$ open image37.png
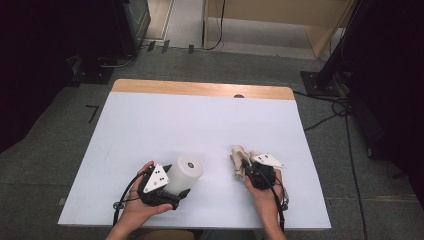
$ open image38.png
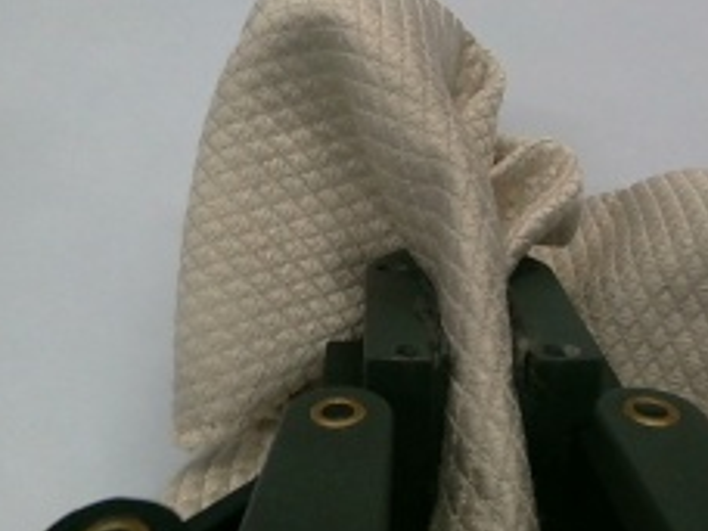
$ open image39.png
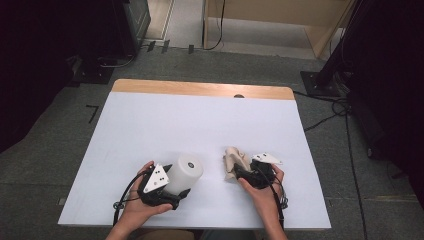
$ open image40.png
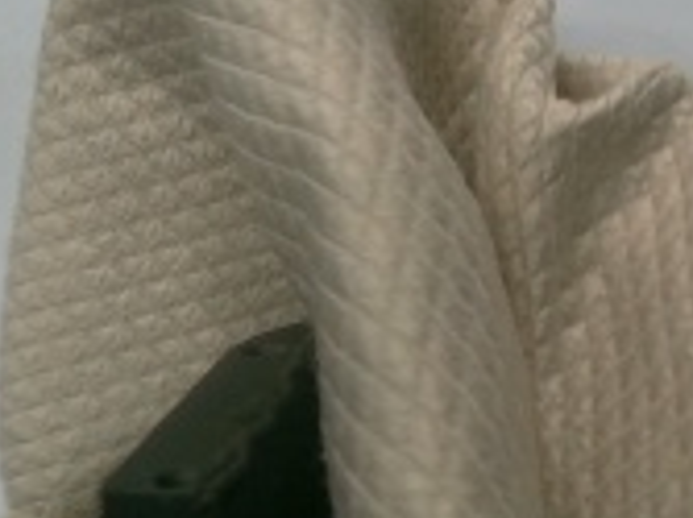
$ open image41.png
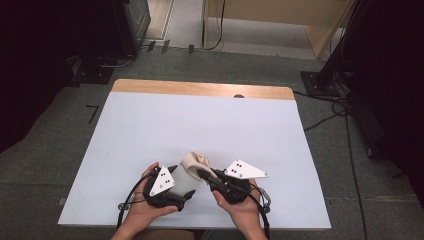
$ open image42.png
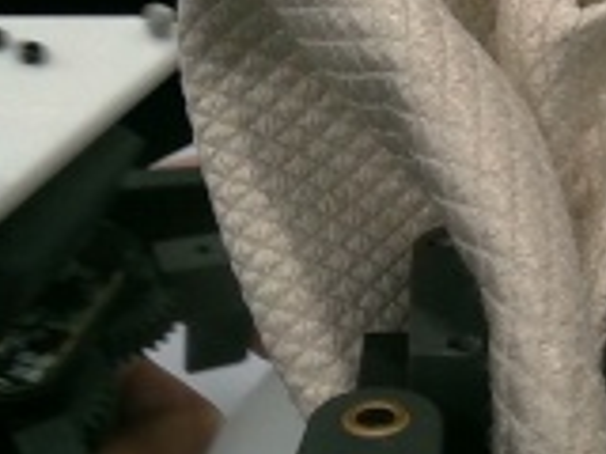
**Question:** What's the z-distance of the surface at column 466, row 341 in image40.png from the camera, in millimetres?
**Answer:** I'd say 79mm.

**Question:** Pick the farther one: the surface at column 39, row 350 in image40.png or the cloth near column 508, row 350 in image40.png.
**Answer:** The surface at column 39, row 350 in image40.png is deeper.

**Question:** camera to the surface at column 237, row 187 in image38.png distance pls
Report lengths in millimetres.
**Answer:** It's 103mm away.

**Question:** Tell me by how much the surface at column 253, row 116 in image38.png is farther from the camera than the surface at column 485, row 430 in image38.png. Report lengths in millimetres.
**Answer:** The surface at column 253, row 116 in image38.png is farther by 21mm.

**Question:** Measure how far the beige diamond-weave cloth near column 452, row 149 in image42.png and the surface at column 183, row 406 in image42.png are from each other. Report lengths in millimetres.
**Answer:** 158mm or so.

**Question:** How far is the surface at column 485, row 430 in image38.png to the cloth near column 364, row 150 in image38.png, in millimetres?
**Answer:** Close to 42mm.

